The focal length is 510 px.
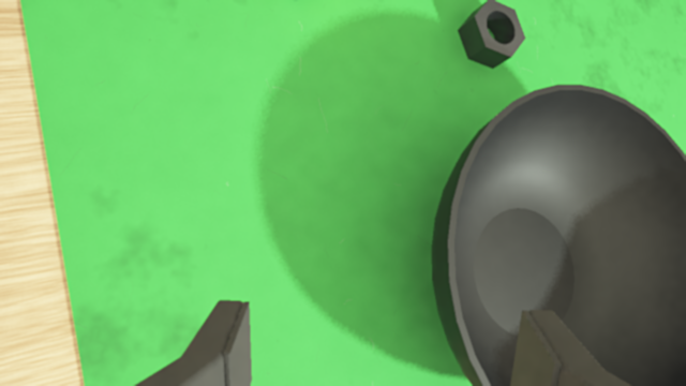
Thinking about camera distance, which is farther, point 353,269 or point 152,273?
point 353,269

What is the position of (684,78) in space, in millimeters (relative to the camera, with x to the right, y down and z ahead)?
(257, -86, 381)

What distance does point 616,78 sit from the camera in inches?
13.81

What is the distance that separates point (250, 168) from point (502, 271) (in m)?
0.15

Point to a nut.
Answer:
[498, 27]

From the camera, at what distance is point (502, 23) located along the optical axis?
0.994 feet

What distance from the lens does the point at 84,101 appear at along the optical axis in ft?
0.70

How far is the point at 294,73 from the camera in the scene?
0.26 metres

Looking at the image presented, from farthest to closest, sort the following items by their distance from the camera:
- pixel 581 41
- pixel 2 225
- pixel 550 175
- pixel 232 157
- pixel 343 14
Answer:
pixel 581 41 → pixel 550 175 → pixel 343 14 → pixel 232 157 → pixel 2 225

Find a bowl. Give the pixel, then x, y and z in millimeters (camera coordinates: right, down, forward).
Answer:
(566, 236), at (133, 26, 300)

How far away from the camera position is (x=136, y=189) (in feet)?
0.71

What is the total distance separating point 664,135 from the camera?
0.27m

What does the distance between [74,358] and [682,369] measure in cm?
29.1

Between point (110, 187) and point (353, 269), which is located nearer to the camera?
point (110, 187)

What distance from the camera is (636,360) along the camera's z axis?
0.907 feet

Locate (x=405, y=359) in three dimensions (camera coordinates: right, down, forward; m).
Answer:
(0.031, 0.082, 0.250)

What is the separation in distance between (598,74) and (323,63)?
20.2 cm

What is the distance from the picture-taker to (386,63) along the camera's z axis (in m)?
0.28

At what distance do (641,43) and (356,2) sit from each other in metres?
0.23
